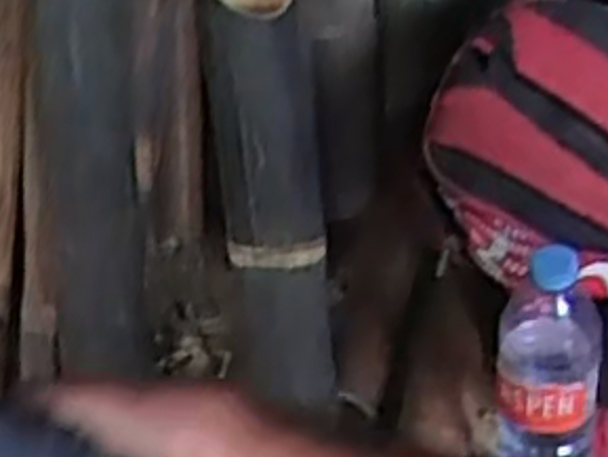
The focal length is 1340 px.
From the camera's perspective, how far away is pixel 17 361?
1098mm

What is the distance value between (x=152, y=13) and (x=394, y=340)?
0.350 meters

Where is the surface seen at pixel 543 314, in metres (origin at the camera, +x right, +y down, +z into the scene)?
(0.163, 0.059, 0.924)

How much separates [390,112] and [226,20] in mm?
435

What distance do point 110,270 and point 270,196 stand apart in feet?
0.448

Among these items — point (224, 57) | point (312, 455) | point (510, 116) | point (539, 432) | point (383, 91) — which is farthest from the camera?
point (383, 91)

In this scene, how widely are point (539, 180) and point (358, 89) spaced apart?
24.7cm

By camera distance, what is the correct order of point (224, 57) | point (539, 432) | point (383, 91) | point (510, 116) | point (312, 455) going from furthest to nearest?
point (383, 91) > point (510, 116) > point (539, 432) > point (224, 57) > point (312, 455)

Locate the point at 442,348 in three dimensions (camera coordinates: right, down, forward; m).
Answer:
(0.109, 0.094, 1.056)

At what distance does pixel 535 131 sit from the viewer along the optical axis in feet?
3.350

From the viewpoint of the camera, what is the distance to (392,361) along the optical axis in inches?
41.57

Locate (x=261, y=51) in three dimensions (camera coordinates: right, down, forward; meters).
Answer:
(-0.026, -0.108, 0.828)

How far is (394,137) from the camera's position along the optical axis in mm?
1238

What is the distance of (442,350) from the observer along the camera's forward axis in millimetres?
1056

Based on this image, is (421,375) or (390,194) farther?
(390,194)

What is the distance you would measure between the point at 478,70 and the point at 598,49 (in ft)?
0.342

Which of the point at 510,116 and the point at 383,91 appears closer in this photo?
the point at 510,116

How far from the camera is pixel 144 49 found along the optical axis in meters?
1.175

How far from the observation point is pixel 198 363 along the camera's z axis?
1164mm

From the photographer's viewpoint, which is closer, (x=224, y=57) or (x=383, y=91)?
(x=224, y=57)

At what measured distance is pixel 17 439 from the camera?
343 mm

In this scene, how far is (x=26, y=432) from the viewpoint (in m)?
0.346

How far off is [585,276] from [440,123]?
0.163m
